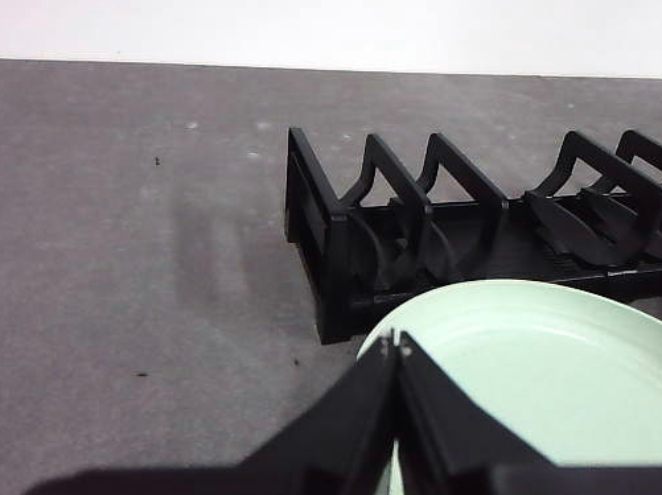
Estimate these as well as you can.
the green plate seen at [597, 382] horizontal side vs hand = right
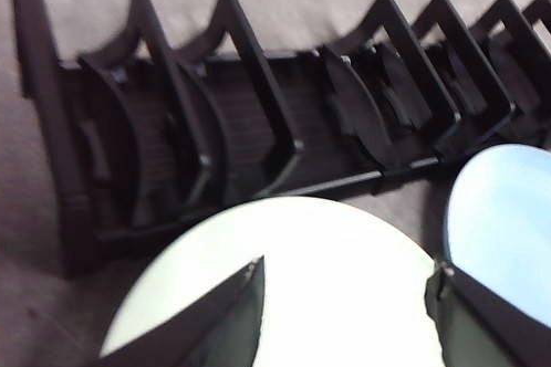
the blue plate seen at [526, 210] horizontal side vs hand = right
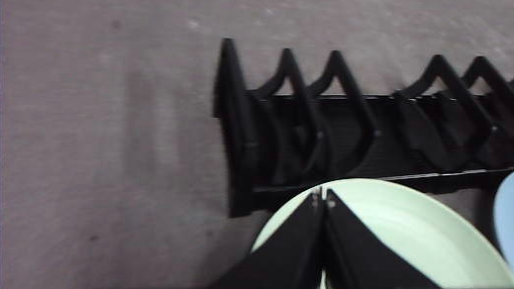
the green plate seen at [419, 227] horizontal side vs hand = right
